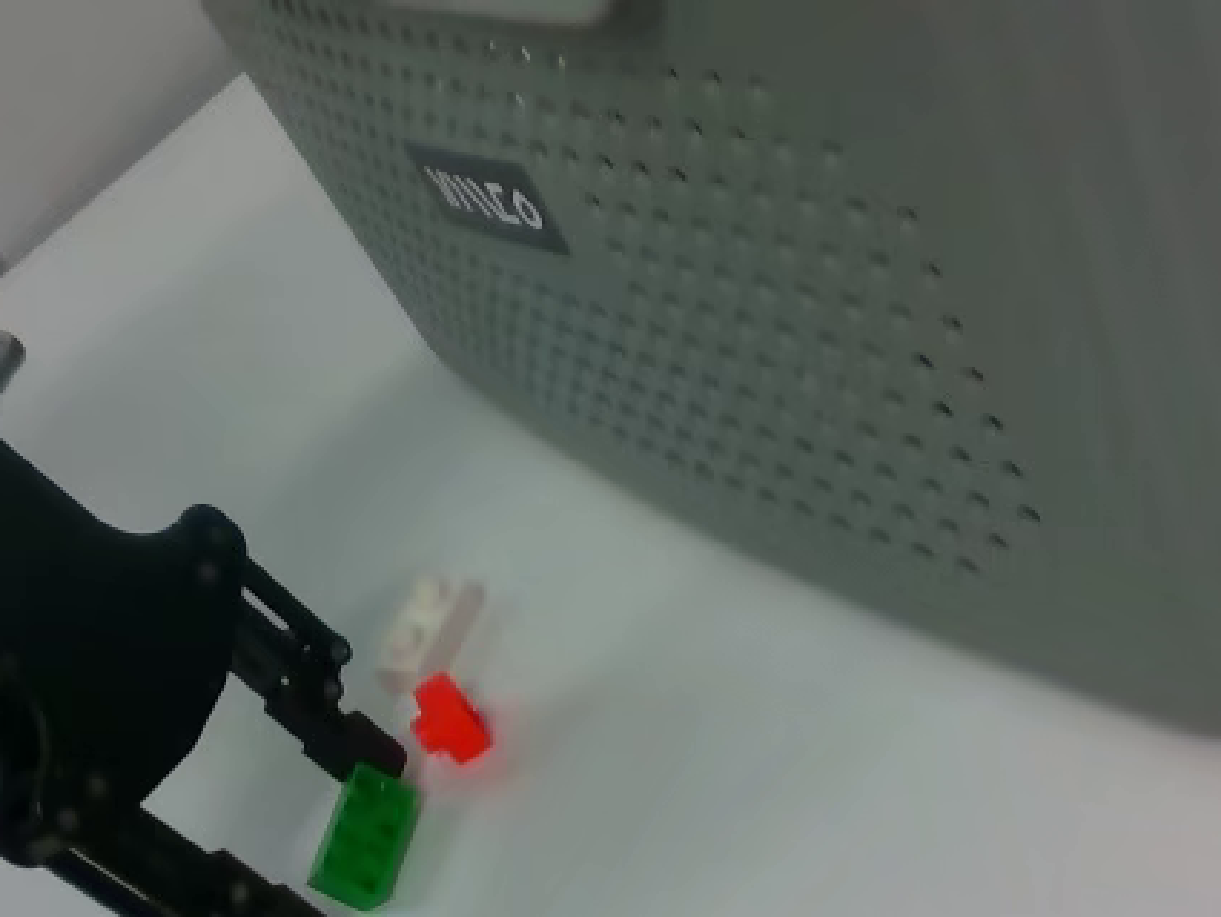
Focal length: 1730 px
open gripper how much for the green block?
Answer: 1.9 cm
